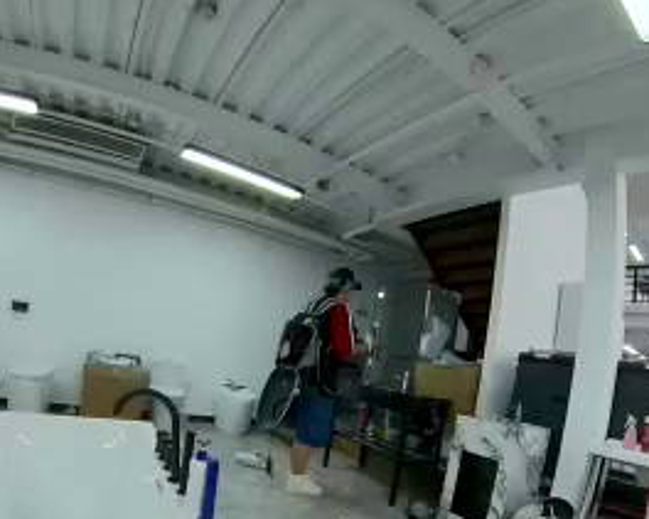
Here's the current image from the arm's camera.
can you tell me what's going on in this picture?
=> someone with a backpack is standing by a dark table in a white-walled room with a beamed ceiling, with boxes and other items around and a white object with a black curved tap-like fixture up front.
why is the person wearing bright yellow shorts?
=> the shorts aren't yellow, they're blue.
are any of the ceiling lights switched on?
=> yes, there are lit lights on the ceiling.
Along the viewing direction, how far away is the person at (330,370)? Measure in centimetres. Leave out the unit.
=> 243
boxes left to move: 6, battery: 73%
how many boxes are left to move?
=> there are 6 boxes left to move.
